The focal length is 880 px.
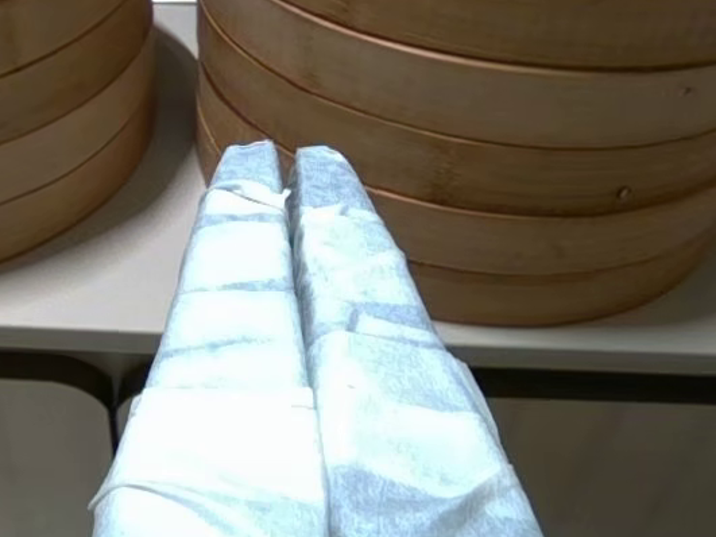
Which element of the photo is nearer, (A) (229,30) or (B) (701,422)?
(A) (229,30)

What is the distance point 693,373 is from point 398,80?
0.19 meters

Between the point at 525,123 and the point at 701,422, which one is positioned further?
the point at 701,422

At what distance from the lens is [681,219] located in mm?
368

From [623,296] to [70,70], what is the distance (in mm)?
245

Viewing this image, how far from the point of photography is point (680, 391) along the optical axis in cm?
40.3

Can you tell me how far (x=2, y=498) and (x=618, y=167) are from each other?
1.070 ft

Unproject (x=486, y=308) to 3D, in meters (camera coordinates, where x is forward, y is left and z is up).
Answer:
(0.373, -0.050, -0.016)

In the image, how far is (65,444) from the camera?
15.60 inches

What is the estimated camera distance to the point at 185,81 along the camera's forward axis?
464mm

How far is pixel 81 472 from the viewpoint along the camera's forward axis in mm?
415

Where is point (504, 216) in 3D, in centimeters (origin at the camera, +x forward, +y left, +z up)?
(33.8, -5.3, 2.0)

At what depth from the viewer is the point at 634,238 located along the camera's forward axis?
1.183 ft

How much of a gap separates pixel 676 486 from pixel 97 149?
30.9 centimetres

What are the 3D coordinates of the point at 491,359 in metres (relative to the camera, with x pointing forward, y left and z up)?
(0.379, -0.053, -0.037)

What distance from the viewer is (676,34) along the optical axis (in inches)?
11.55

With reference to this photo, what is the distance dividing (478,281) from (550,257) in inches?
1.14

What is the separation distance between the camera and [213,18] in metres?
0.34

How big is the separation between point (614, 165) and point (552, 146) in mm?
26

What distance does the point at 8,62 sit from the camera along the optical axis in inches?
12.11
